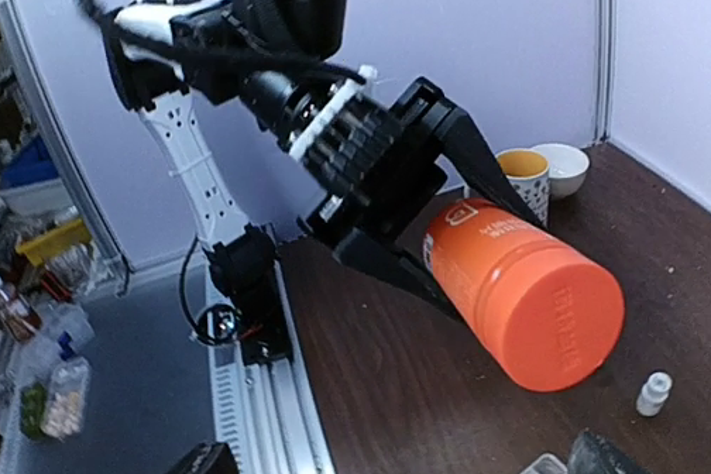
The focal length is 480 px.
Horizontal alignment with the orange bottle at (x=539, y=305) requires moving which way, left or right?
Right

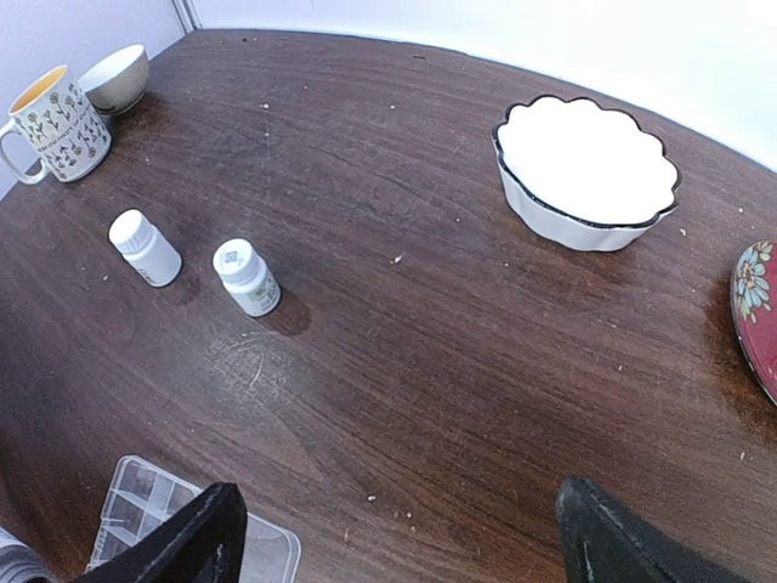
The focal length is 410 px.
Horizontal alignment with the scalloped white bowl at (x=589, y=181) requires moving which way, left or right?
Right

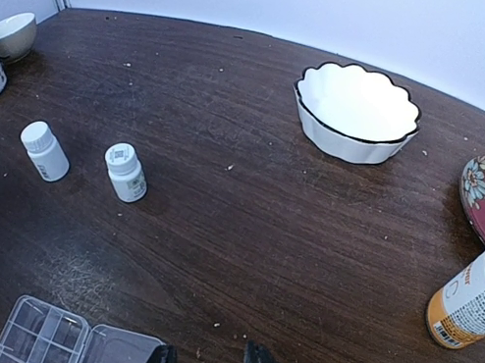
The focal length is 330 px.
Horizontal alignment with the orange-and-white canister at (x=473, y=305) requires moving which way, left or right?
Right

